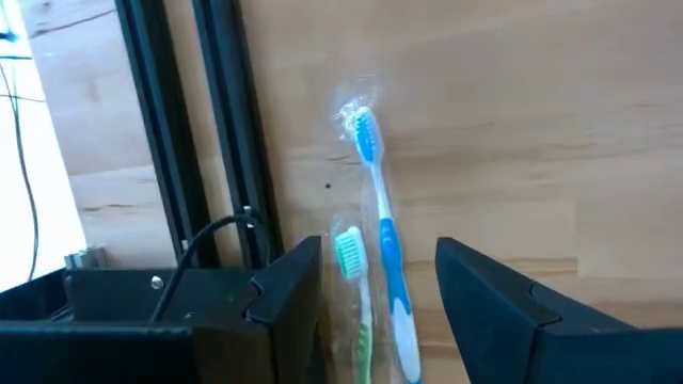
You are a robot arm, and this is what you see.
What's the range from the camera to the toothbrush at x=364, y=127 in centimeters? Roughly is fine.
20
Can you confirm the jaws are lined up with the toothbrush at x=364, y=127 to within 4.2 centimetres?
yes
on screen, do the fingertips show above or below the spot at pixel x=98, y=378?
above
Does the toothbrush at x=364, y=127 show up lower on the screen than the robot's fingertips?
no
